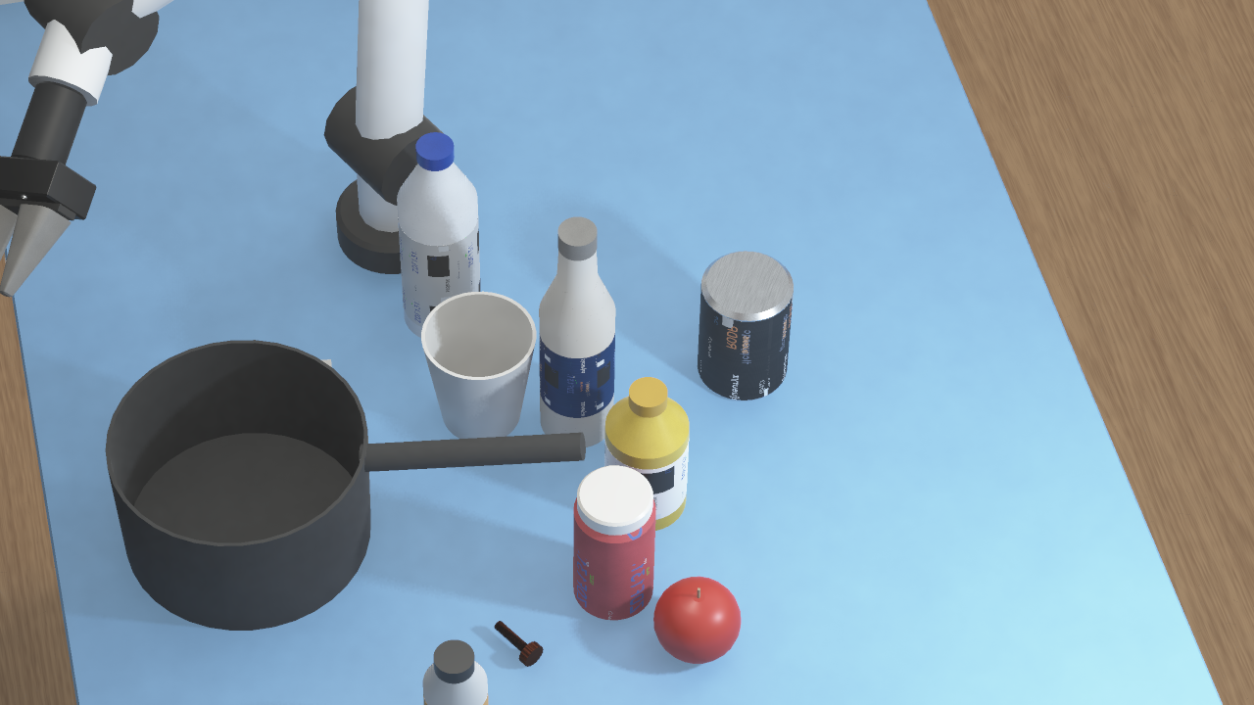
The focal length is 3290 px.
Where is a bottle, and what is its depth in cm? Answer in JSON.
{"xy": [651, 444], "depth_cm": 253.0}
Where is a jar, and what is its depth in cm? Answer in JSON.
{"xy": [613, 542], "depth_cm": 246.6}
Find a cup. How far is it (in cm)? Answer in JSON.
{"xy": [479, 361], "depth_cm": 268.0}
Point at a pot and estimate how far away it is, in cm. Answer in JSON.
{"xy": [262, 478], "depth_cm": 262.9}
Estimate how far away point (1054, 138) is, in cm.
413.7
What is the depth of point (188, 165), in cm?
284.8
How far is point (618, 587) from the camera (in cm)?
251.1
